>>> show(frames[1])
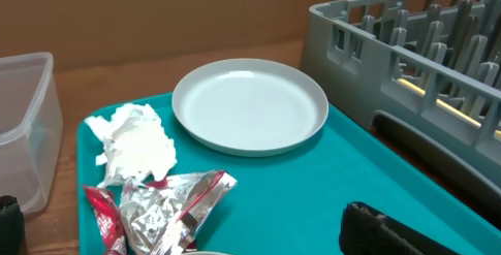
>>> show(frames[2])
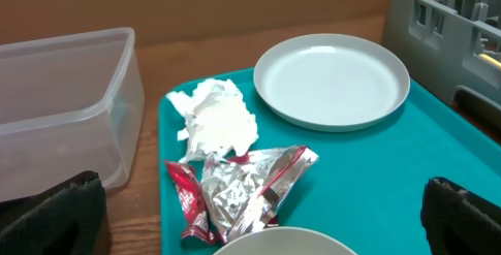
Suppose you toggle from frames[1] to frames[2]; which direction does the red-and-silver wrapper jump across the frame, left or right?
right
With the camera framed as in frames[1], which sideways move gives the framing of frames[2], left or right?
left
